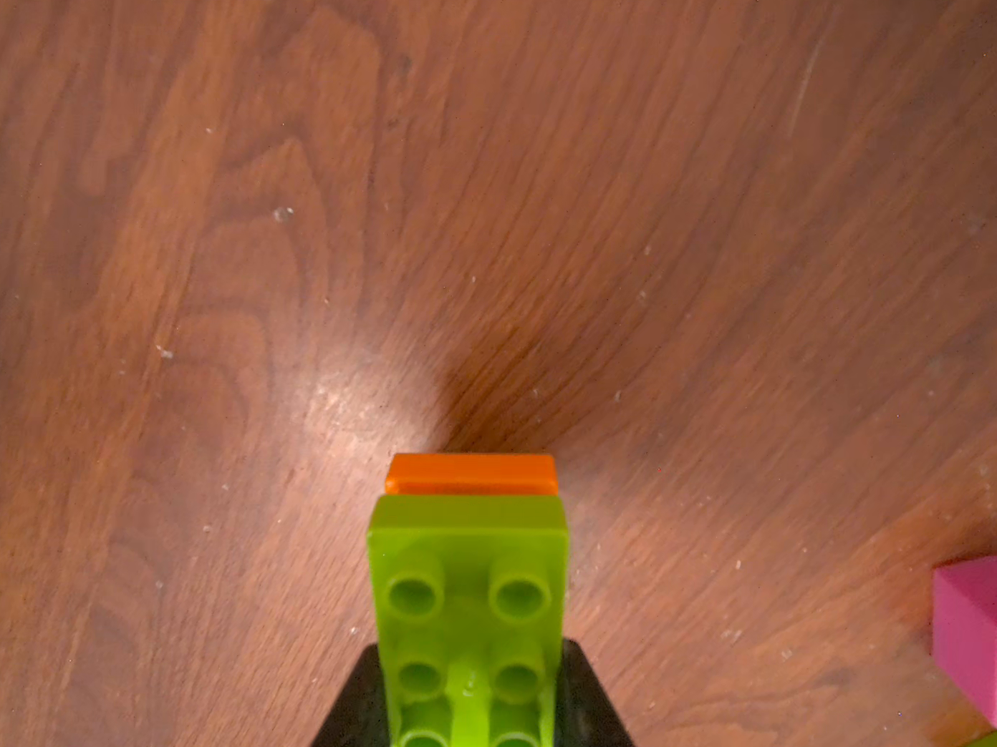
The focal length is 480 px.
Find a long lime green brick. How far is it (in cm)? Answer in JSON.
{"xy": [469, 557], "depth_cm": 7.6}
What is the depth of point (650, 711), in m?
0.147
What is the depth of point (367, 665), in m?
0.082
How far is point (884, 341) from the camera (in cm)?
10.5
